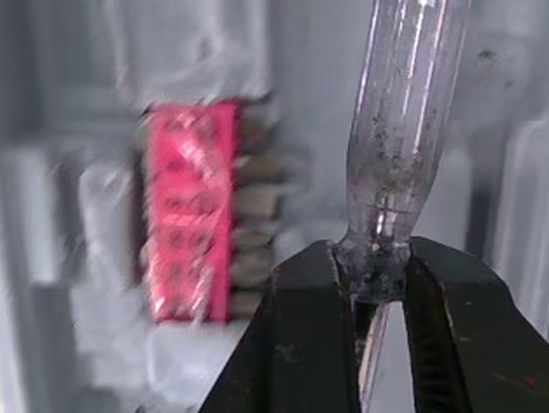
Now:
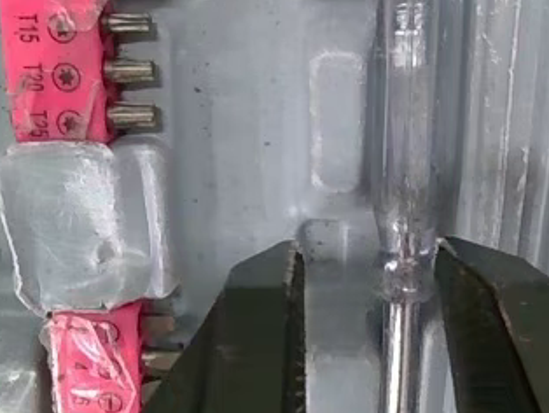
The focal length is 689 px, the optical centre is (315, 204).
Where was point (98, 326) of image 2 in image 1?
[195, 122]
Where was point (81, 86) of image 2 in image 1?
out of view
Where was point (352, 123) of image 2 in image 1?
out of view
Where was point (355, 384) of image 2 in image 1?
[445, 190]
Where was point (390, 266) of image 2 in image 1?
moved
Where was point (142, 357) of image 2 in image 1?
[234, 162]
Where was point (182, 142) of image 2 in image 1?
out of view
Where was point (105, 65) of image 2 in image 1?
out of view
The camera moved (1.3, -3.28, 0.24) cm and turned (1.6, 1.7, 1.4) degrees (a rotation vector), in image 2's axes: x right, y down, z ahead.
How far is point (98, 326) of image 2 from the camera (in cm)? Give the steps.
Match in image 1: (195, 122)
Lens distortion: small
Without the rotation = (195, 122) rotated by (-1.6, -1.7, -1.4) degrees = (172, 144)
Shift in y = 144 - 326 = -182 px
Pixels from centre = 144 - 204 = -60 px
Depth = (focal length × move down - pixels from centre × move ahead) / shift = (689 × (-3.28) - (-60) × 0.24) / (-182) = (-2259.92 - (-14.4)) / (-182) = -2245.52 / (-182) = 12.3 cm
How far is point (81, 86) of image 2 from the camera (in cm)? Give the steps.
Match in image 1: out of view, so can't triangulate
Estimated depth ≈ 11.0 cm
